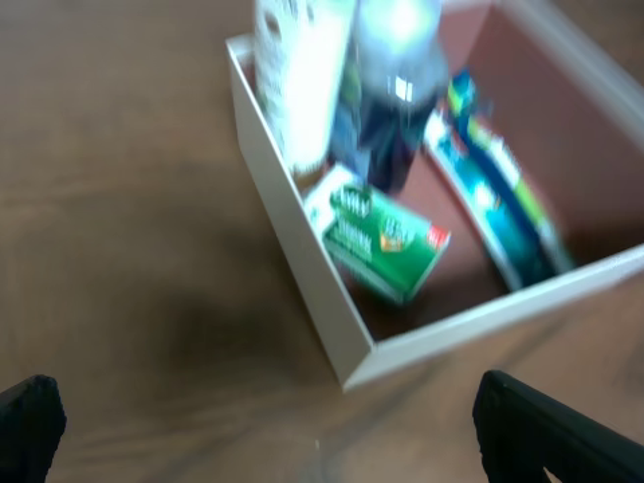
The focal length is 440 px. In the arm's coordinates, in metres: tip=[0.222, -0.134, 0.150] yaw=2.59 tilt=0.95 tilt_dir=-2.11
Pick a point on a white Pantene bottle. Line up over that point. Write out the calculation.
White Pantene bottle: pixel (301, 26)
Going straight down, the gripper lands at: (258, 444)
Error right in the image ≈ 0.019 m
Error up in the image ≈ 0.162 m
Image right, in the arm's axes = (cos(yaw), sin(yaw)) = (cos(2.59), sin(2.59)) = (-0.852, 0.524)
Image up, in the arm's axes = (-sin(yaw), cos(yaw)) = (-0.524, -0.852)
Move = error right × image right + error up × image up = 0.019 × (-0.852, 0.524) + 0.162 × (-0.524, -0.852) = (-0.101, -0.128) m
New position = tip + move = (0.222, -0.134) + (-0.101, -0.128) = (0.121, -0.262) m
Length of the move = √((-0.101)² + (-0.128)²) = 0.163 m
Lined up already (within 0.02 m)? 0.163 ≥ 0.02, so no
